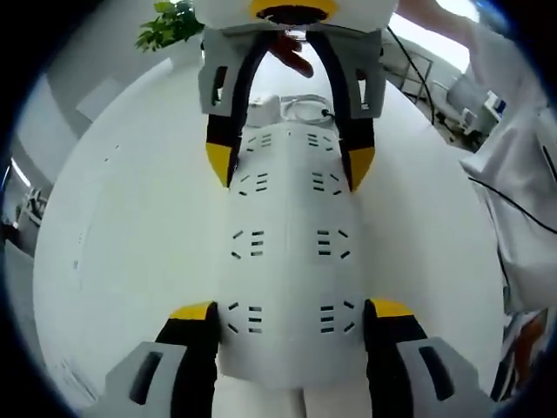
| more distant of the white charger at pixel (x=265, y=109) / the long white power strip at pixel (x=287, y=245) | the white charger |
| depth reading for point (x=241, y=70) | 3 inches |
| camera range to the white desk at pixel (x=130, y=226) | 6 inches |
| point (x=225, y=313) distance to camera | 4 inches |
